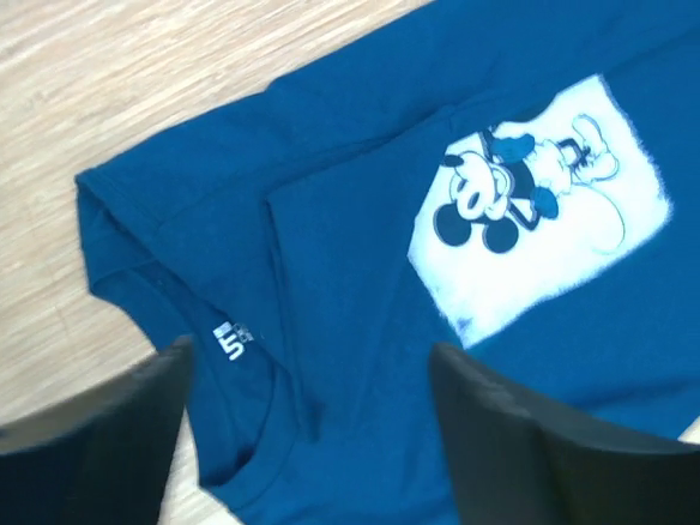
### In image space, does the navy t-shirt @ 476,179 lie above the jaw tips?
yes

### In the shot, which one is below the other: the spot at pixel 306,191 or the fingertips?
the fingertips

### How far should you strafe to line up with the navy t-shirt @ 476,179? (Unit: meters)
right: 0.106 meters

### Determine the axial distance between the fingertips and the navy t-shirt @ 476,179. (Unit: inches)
about 6.9 inches

